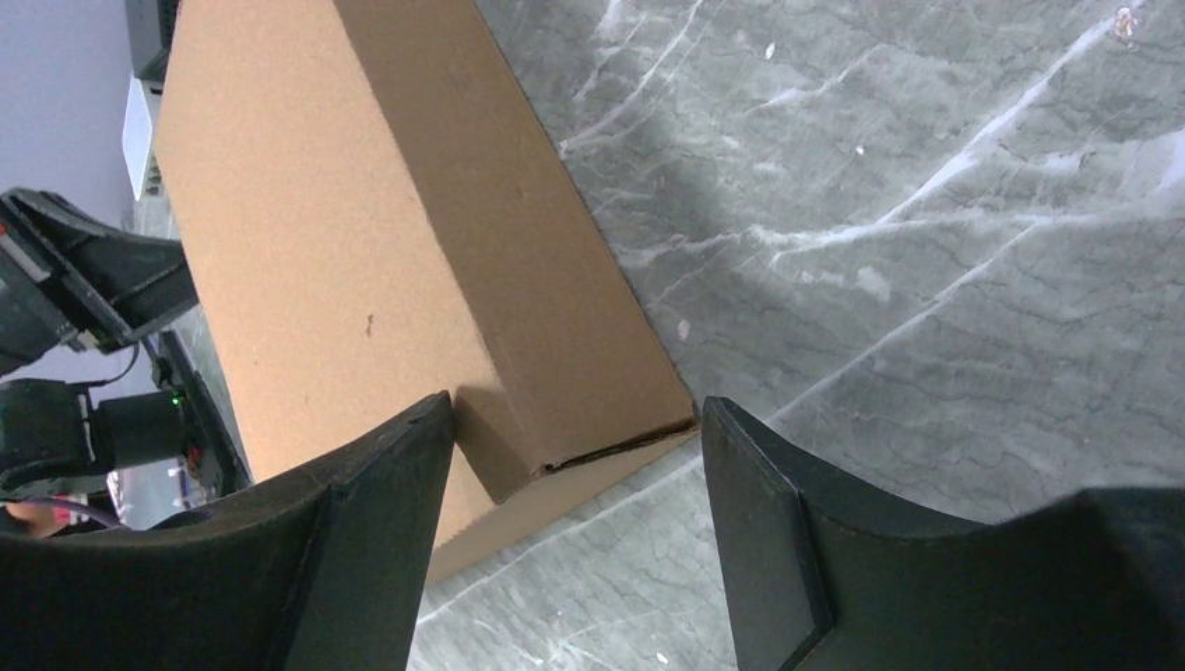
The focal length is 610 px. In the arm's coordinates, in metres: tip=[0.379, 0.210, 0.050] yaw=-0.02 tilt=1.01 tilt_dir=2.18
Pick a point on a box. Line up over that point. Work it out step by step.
Box: at (408, 276)
Going straight down, the gripper lands at: (580, 408)
Error right in the image: about -0.039 m
Error up in the image: about 0.032 m
Image right, in the arm's axes = (cos(yaw), sin(yaw)) = (cos(-0.02), sin(-0.02)) = (1.000, -0.020)
Image up, in the arm's axes = (-sin(yaw), cos(yaw)) = (0.020, 1.000)
Move = error right * image right + error up * image up = -0.039 * (1.000, -0.020) + 0.032 * (0.020, 1.000) = (-0.038, 0.033) m
Target = tip + move = (0.379, 0.210) + (-0.038, 0.033) = (0.341, 0.243) m
Distance to move = sqrt((-0.038)^2 + 0.033^2) = 0.050 m
Lined up before the move (within 0.02 m)? 0.050 >= 0.02, so no
